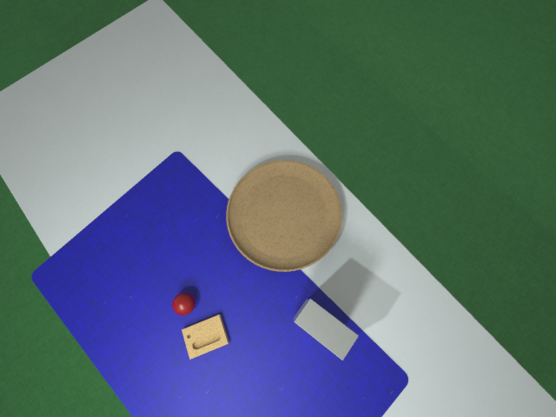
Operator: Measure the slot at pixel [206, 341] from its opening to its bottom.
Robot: ~0.8 cm.
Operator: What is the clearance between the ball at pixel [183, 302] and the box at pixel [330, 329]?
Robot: ~19.0 cm.
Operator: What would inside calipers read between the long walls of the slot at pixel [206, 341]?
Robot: ~1.5 cm.
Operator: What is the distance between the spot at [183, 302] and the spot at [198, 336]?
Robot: ~7.2 cm.
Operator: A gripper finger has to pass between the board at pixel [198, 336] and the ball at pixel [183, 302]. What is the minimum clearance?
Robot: ~2.2 cm.
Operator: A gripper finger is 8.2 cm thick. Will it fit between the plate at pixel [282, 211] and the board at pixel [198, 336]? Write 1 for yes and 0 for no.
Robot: 1
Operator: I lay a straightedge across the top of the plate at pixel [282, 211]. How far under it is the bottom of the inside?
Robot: ~1.6 cm.
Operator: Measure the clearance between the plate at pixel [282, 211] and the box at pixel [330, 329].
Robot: ~5.8 cm.
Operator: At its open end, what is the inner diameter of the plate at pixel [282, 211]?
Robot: ~23.3 cm.
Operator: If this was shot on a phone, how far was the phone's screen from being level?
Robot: ~17°.
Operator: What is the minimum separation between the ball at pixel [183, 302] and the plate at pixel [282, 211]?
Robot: ~12.3 cm.
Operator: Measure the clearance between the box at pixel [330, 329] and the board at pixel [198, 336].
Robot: ~13.0 cm.
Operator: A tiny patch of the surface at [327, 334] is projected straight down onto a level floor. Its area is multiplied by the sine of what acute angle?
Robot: ~90°.
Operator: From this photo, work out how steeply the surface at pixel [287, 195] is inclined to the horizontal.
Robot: ~0°.
